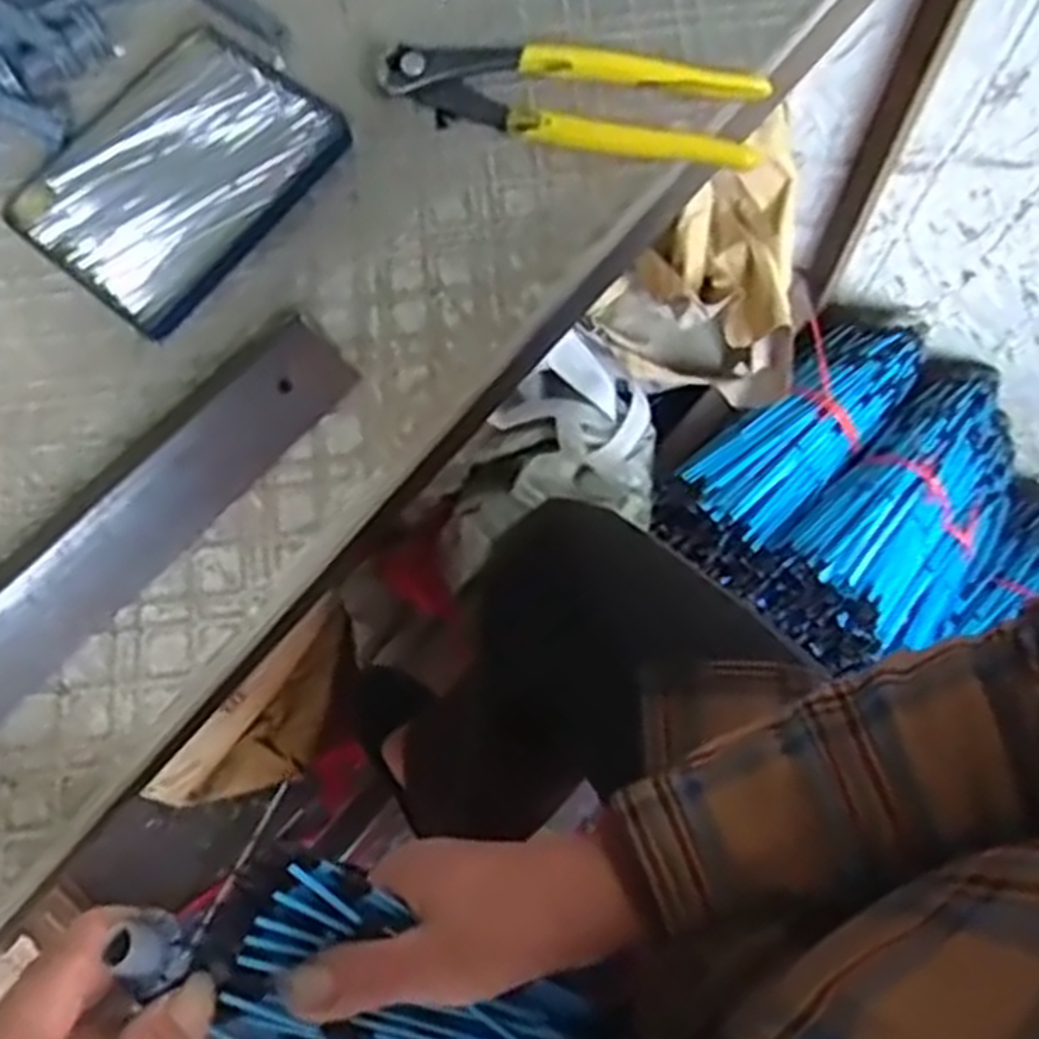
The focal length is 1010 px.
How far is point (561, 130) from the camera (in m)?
0.432
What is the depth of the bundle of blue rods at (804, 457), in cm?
105.7
